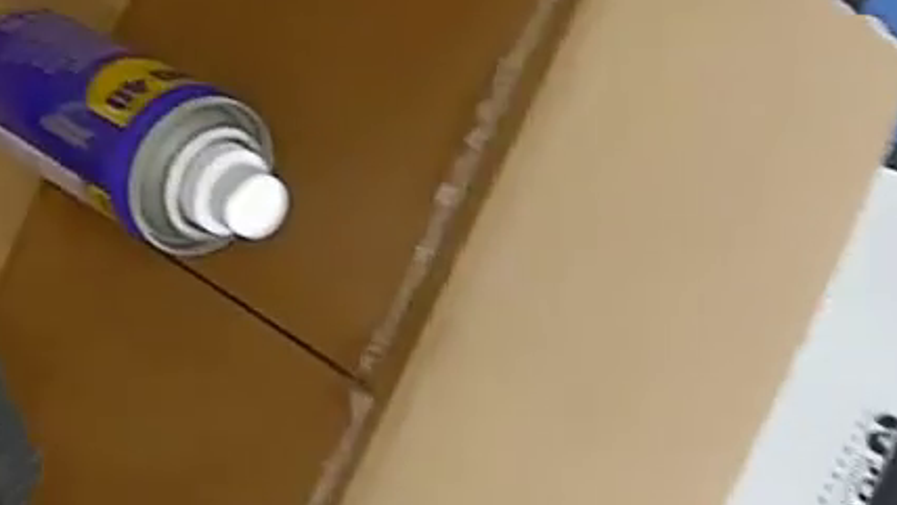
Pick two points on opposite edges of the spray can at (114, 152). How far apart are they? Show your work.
Real size ≈ 4.1 cm
Edges: (84, 203), (166, 66)
Size in the image = √((166 - 84)² + (203 - 66)²) = 160 px
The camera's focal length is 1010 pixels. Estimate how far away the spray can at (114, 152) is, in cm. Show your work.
Distance from the camera = focal length · real size / size in the image = 1010 · 4.1 / 160 = 25.9 cm
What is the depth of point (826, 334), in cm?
230.1
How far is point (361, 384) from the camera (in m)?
0.27
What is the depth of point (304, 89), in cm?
29.4
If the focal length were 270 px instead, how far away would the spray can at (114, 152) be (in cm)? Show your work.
Distance from the camera = focal length · real size / size in the image = 270 · 4.1 / 160 = 6.9 cm
